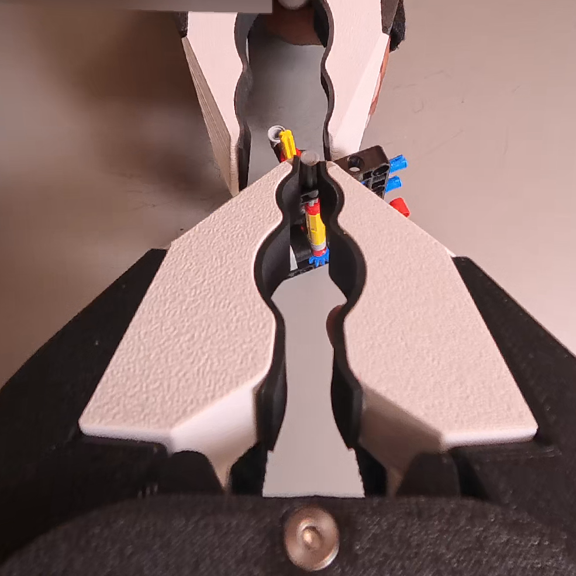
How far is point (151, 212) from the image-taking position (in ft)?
0.830

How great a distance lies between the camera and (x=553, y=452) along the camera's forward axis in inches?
2.53

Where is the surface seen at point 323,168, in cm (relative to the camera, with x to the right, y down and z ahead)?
(1.0, -3.3, 12.4)

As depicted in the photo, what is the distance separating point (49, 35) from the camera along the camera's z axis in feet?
0.949

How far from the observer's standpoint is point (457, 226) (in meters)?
0.234

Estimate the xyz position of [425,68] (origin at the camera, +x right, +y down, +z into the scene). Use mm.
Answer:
(82, -131, 257)

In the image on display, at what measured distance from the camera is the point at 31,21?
0.293 m

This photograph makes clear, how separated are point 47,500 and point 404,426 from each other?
0.046 metres

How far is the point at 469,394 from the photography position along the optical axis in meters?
0.071

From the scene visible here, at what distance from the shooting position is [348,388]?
7.5cm

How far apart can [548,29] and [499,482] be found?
0.969 ft

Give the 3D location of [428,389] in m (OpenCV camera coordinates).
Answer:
(0.021, 0.014, 0.071)

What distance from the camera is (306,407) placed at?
223 mm

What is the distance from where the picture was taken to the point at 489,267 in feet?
0.745
